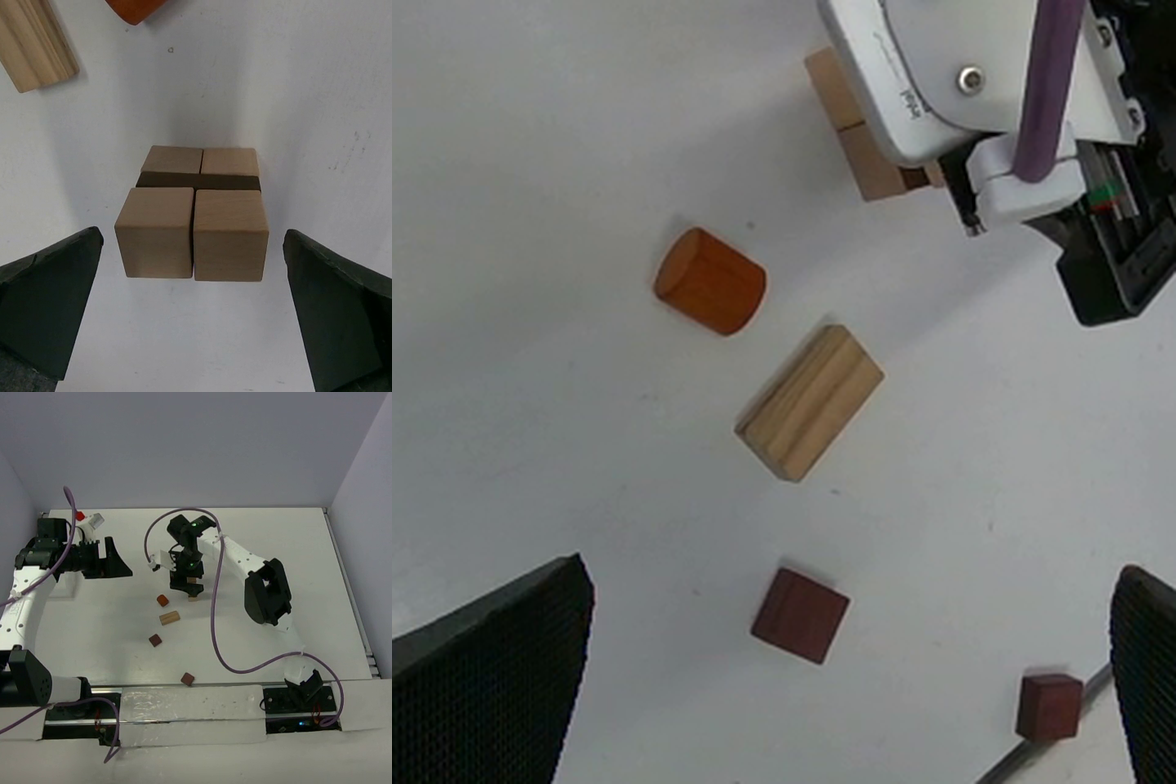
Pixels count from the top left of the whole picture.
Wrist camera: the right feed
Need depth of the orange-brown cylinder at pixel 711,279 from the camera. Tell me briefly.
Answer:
The orange-brown cylinder at pixel 711,279 sits about 33.4 centimetres away.
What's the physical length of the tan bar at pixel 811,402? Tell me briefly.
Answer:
Around 6.2 centimetres, longest side.
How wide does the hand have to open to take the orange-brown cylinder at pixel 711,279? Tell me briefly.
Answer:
Around 3.9 centimetres across.
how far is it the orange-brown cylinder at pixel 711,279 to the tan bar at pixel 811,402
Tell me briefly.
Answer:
Close to 6.5 centimetres.
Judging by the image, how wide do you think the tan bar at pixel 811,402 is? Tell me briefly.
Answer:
I'd put it at 3.3 centimetres.
